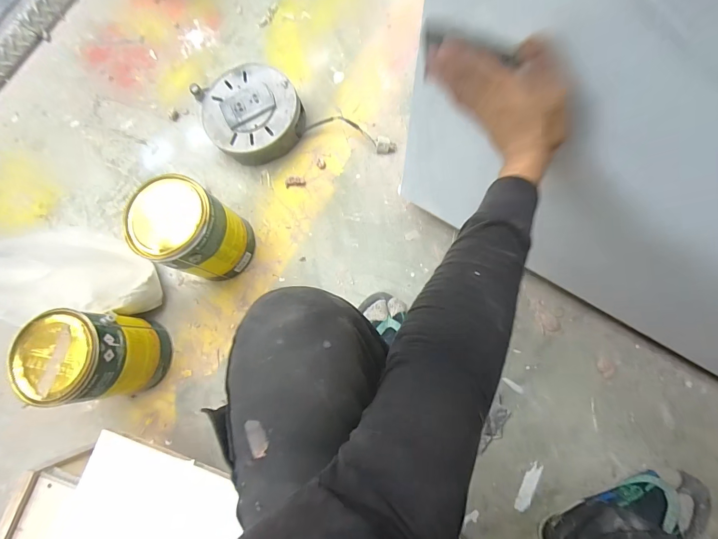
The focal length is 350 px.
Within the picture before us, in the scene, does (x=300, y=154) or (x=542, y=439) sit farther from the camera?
(x=300, y=154)

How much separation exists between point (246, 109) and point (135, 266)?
41.6 centimetres

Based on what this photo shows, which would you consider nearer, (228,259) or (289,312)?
(289,312)

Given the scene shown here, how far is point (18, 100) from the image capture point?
2.967ft

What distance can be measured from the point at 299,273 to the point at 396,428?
57.5 cm

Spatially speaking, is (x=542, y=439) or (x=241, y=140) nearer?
(x=542, y=439)

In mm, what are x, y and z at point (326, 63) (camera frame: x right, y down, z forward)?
(-79, -503, 860)

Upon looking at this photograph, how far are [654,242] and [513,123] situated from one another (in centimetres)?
54.1

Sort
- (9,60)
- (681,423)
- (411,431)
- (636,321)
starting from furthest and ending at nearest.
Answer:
(9,60), (636,321), (681,423), (411,431)

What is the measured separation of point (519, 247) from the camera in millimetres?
355

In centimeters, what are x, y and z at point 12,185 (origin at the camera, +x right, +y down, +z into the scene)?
(-84.5, -20.4, 86.0)

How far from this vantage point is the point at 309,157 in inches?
32.56

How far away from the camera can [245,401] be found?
27.3cm

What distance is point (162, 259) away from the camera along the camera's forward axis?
0.593m

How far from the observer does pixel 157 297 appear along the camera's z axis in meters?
0.763

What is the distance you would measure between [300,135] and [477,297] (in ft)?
2.165

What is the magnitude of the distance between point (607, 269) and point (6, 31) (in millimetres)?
1592

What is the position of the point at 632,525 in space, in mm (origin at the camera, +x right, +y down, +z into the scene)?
(410, 383, 527)

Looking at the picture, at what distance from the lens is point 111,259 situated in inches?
27.19

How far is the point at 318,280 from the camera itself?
30.56 inches

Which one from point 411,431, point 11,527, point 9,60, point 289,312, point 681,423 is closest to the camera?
point 411,431

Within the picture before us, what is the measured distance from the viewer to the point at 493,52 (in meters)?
0.361

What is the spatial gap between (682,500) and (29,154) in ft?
5.092
